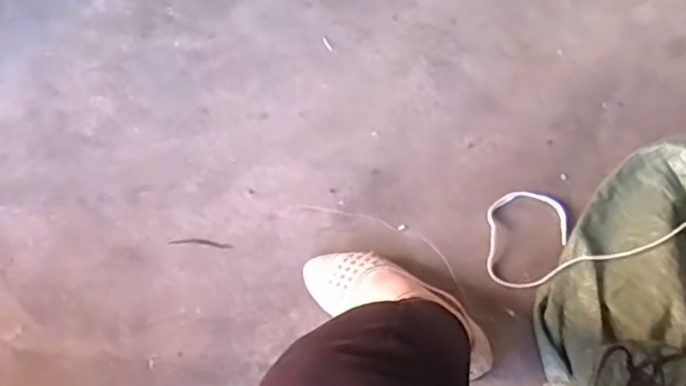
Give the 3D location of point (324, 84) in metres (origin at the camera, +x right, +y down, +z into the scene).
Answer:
(-0.027, -0.161, 0.940)

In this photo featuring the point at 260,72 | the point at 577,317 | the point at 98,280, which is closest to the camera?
the point at 577,317

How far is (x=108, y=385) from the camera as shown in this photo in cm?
75.1

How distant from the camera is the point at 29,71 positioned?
3.218 ft

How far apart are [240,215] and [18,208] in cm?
31.2

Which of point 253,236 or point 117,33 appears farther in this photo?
point 117,33

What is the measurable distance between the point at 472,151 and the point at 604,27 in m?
0.32

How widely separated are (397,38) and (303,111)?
0.632 feet

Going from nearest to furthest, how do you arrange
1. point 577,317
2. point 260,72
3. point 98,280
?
point 577,317 → point 98,280 → point 260,72

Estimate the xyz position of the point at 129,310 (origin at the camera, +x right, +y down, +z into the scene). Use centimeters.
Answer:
(-27.1, 14.9, 79.9)

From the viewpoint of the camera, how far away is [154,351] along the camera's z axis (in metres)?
0.77

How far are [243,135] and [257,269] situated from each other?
0.21 meters

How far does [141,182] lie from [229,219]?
14.0cm

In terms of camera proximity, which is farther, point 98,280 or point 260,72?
point 260,72

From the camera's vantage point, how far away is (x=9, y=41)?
101.4cm

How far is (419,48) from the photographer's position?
3.181 feet

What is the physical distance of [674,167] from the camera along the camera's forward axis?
0.83 m

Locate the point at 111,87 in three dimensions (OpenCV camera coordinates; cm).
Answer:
(-35.1, -16.0, 95.9)

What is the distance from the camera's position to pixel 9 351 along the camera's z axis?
0.78m

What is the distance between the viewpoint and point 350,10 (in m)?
1.01

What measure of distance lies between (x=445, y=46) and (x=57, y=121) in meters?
0.59

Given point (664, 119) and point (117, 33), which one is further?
point (117, 33)

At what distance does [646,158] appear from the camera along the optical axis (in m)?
0.84
